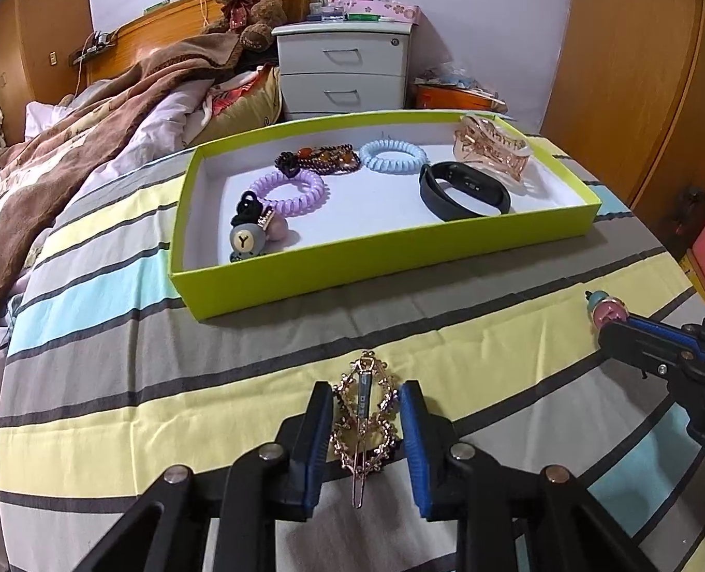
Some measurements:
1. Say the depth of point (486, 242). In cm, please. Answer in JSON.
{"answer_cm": 16.7}
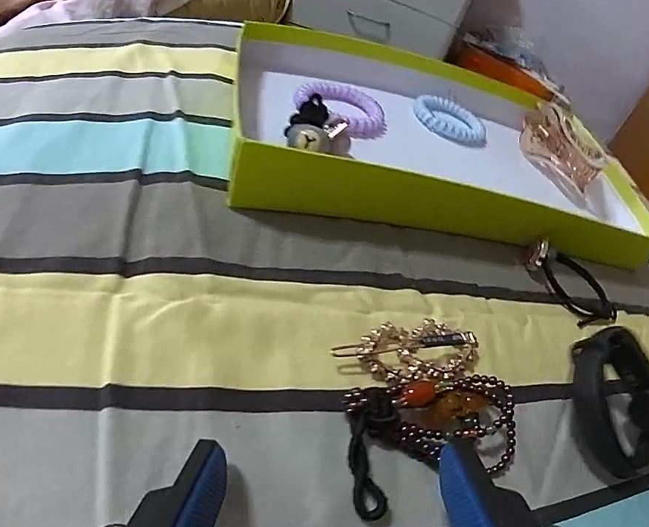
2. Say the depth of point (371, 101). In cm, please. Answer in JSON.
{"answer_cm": 27.0}
